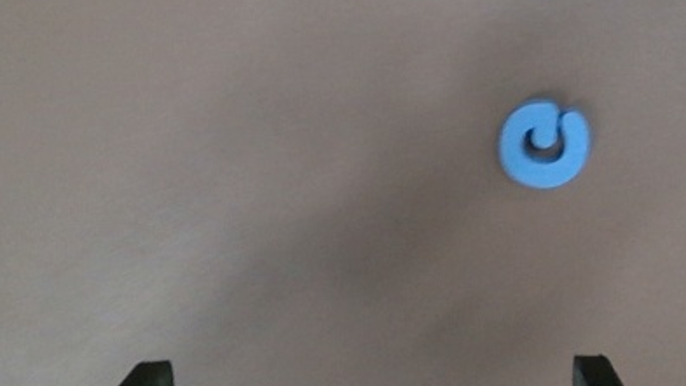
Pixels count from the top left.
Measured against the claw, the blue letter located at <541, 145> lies right.
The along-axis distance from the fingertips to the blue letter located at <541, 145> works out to 8.7 cm.
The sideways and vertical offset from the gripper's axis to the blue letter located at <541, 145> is 5.6 cm to the right and 4.1 cm up.
